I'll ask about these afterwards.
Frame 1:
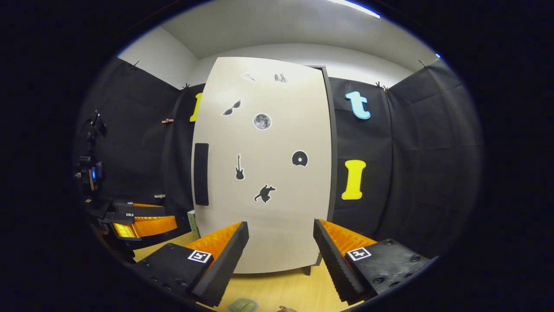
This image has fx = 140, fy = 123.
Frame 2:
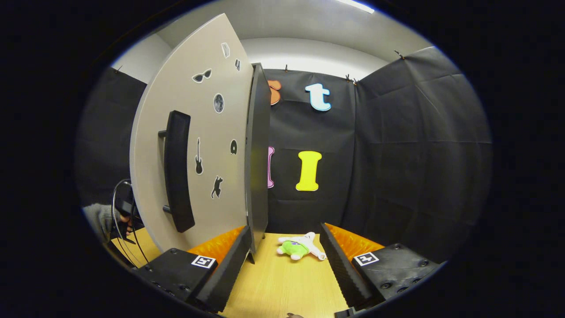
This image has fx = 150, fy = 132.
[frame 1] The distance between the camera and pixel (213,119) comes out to 9.7 inches.
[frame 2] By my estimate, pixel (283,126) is 29.7 inches from the camera.
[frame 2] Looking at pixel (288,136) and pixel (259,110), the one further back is pixel (288,136).
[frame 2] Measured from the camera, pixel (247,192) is 13.4 inches away.
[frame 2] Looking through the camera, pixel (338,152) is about 31.2 inches away.
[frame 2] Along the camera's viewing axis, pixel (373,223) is 22.5 inches out.
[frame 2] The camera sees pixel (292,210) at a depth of 31.3 inches.
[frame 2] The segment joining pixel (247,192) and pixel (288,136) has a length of 19.8 inches.
